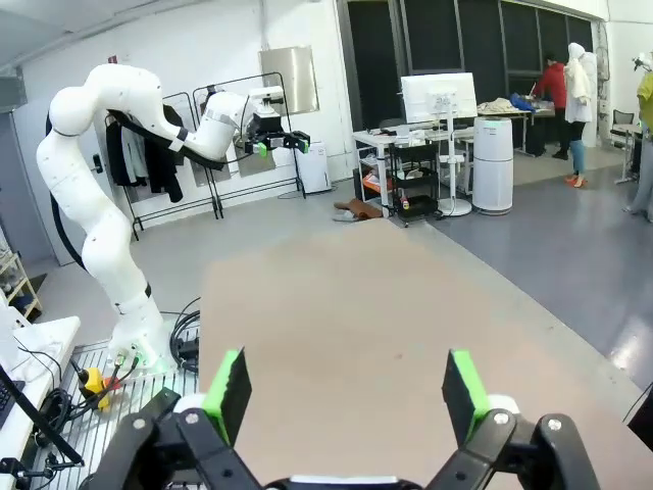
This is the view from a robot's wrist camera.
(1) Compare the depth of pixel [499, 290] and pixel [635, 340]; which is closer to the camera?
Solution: pixel [635, 340]
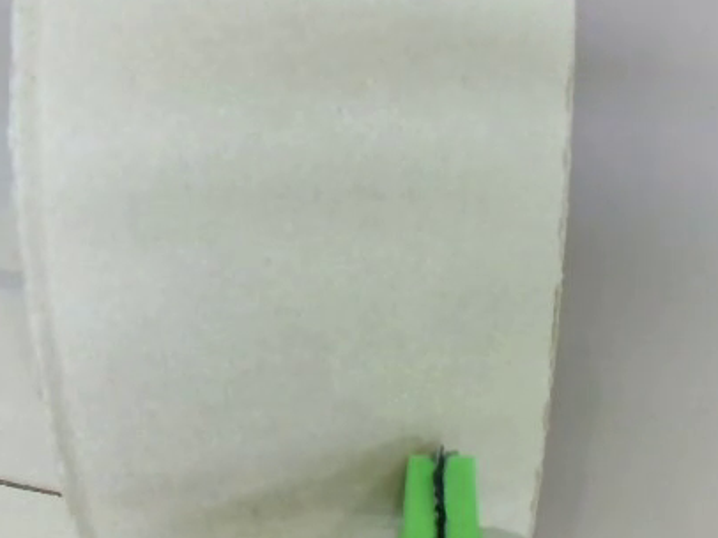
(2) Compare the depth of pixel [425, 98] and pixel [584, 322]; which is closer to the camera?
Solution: pixel [425, 98]
